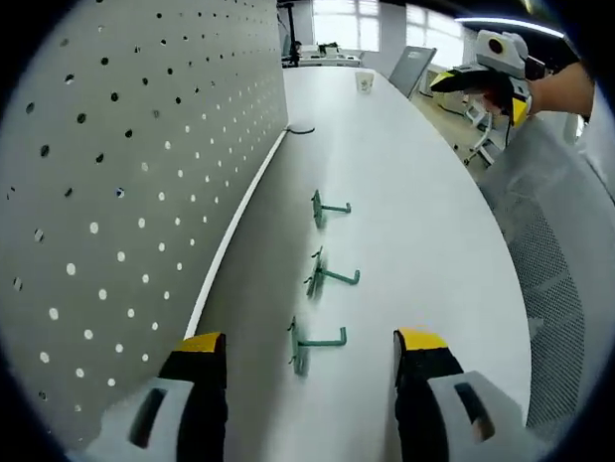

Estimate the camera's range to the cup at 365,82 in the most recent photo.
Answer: Close to 59.1 centimetres.
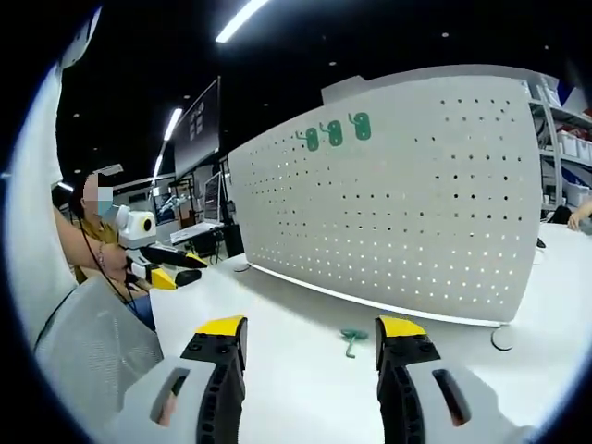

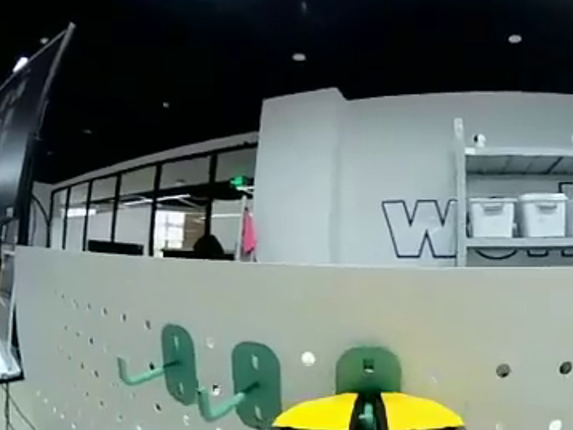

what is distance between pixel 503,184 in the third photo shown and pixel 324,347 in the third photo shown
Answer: It's about 254.0 centimetres.
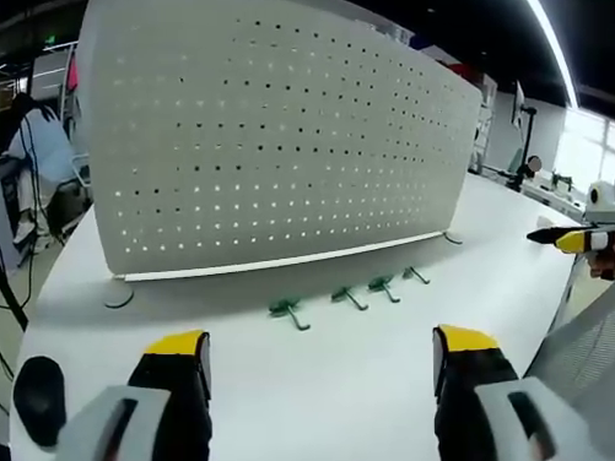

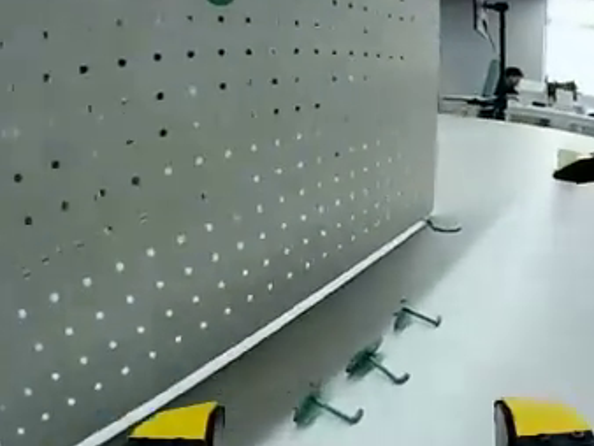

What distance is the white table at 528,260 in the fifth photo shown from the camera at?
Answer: Depth: 42.9 centimetres.
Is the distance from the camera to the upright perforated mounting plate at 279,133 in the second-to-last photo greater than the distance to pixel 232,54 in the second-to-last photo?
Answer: yes
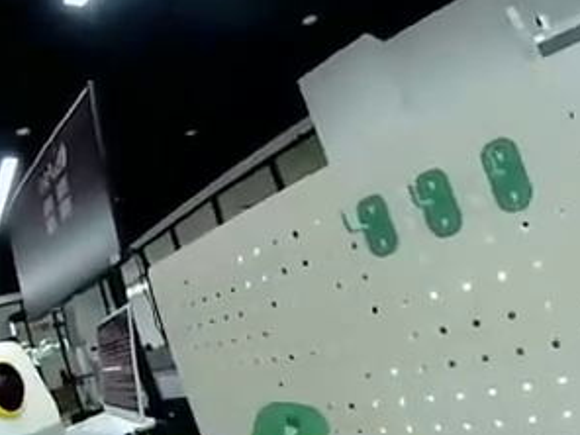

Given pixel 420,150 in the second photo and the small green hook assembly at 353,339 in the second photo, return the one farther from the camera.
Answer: The small green hook assembly at 353,339 in the second photo is the more distant one.
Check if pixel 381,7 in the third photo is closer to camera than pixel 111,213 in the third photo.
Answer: yes
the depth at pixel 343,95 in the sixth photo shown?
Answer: It's 292.8 centimetres away.
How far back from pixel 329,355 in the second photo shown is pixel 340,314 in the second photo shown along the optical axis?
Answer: 9.3 centimetres farther.
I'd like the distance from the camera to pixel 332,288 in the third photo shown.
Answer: Depth: 12.9 centimetres.
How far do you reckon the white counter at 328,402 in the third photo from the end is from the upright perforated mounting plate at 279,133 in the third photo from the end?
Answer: 30.6 centimetres
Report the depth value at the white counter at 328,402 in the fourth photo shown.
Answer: 20.6 centimetres from the camera.
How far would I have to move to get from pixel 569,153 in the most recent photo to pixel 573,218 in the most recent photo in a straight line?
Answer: 3.8 centimetres or so.
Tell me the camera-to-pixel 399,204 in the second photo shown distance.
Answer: Its depth is about 26.3 centimetres.
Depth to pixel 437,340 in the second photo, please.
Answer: I'd estimate 20.8 centimetres.
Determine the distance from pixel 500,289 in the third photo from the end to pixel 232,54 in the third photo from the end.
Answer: ~57.2 centimetres
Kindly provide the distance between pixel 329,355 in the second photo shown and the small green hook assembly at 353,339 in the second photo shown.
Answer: Somewhere around 4.5 centimetres.
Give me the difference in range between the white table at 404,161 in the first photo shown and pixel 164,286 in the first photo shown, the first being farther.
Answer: Looks like 18.2 centimetres.
